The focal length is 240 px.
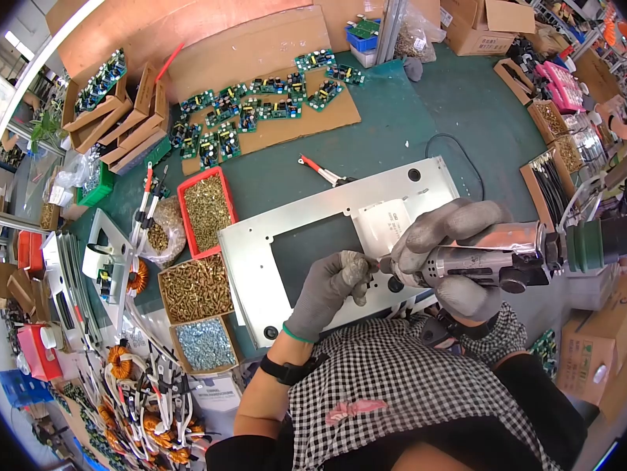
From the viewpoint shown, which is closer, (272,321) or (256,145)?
(272,321)

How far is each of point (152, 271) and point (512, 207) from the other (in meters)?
1.057

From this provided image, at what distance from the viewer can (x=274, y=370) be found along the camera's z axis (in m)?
0.298

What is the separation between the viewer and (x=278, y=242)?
1.883ft

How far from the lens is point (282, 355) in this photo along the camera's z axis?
29.9 cm

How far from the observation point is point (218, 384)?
527 millimetres

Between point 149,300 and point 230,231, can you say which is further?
point 149,300

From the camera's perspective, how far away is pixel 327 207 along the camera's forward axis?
41.8cm

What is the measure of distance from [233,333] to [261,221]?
0.946 feet

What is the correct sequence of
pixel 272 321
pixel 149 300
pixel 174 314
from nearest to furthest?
pixel 272 321
pixel 174 314
pixel 149 300

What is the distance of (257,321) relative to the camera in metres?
0.405

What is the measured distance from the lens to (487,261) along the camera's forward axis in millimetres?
115

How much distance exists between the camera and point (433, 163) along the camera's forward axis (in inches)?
16.47

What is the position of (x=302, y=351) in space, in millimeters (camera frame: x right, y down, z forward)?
(-16, 162, 309)

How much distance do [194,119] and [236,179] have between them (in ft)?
0.900

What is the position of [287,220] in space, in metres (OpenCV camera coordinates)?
(-0.046, -0.027, 0.424)

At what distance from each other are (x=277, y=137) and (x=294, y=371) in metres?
0.546

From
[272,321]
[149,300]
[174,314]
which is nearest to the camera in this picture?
[272,321]

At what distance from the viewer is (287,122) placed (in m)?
0.600

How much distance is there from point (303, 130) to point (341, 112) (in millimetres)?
119

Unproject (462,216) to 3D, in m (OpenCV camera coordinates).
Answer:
(0.086, -0.010, 0.120)

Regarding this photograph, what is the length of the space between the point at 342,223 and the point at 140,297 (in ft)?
2.038
